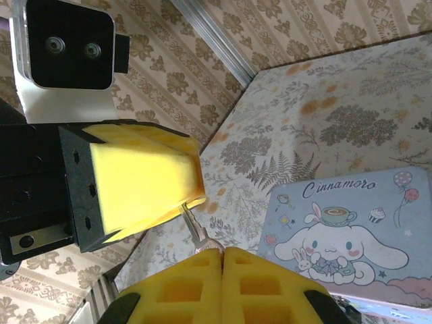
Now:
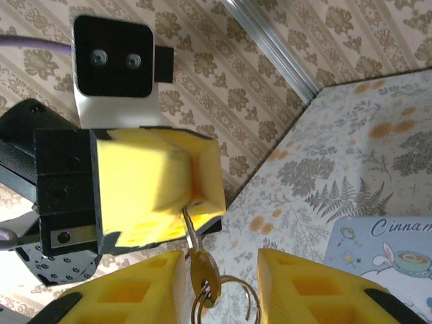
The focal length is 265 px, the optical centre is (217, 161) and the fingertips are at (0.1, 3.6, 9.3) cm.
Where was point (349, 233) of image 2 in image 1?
[284, 198]
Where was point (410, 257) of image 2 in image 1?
[333, 211]
